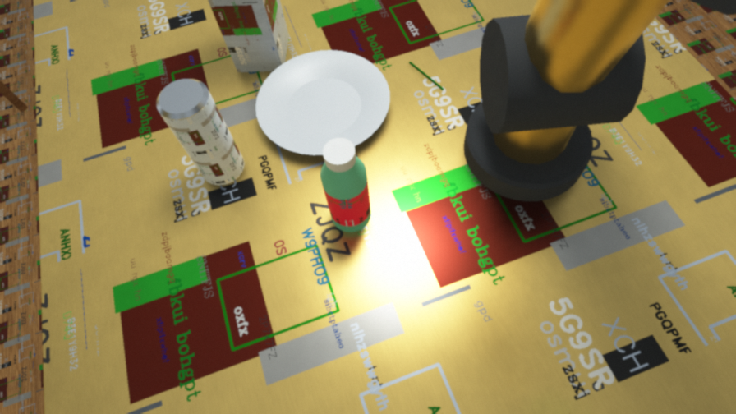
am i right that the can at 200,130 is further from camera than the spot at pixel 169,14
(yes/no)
no
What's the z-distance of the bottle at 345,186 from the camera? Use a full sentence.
The range from the camera to the bottle at 345,186 is 46.4 cm.
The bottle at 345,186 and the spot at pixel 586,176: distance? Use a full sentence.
The direct distance between the bottle at 345,186 and the spot at pixel 586,176 works out to 29.5 cm.
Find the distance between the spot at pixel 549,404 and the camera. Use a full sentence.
The spot at pixel 549,404 is at a depth of 45.0 cm.
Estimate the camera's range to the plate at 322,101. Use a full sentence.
The plate at 322,101 has a depth from the camera of 63.6 cm.
